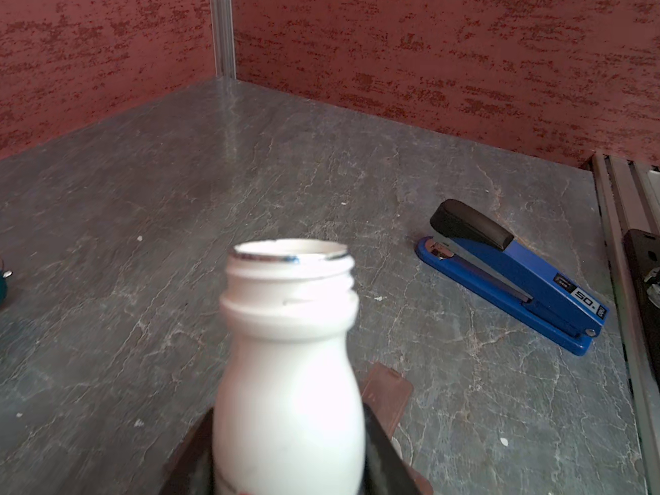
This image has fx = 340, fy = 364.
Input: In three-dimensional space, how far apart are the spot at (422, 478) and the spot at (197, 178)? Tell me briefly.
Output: Around 0.374 metres.
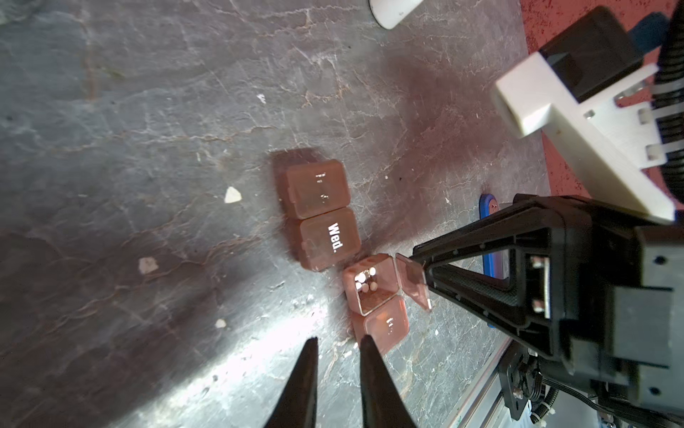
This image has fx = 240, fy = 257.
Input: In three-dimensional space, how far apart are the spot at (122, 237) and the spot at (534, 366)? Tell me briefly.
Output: Around 0.453 metres.
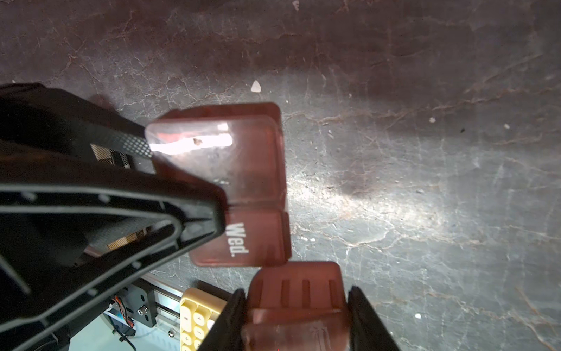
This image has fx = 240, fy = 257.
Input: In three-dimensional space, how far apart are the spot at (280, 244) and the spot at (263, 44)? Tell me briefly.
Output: Around 0.141 metres.
